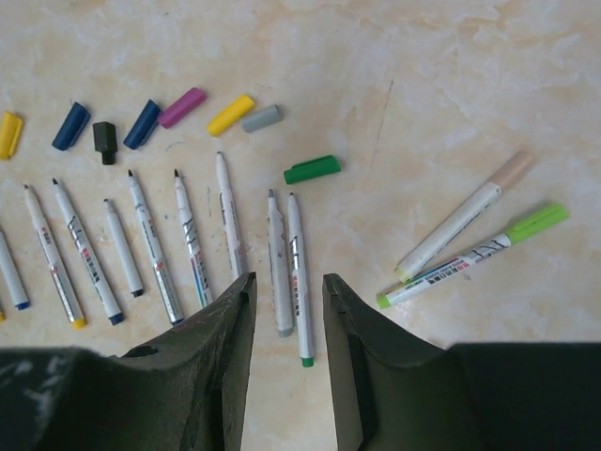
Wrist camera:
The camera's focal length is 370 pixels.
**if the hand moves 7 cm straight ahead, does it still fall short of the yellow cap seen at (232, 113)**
yep

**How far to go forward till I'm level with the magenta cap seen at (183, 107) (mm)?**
Approximately 178 mm.

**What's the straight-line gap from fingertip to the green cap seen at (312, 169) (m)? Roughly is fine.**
That's about 0.14 m.

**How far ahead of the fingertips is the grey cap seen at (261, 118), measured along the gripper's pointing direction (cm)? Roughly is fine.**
That'd be 16 cm.

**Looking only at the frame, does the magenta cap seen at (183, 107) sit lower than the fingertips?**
Nope.

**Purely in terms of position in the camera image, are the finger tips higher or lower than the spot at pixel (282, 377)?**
In the camera image, the finger tips appear higher than the spot at pixel (282, 377).

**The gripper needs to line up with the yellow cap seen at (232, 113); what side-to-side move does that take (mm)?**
Around 48 mm to the left.

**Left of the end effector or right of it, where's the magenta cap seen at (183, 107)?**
I'd say left.

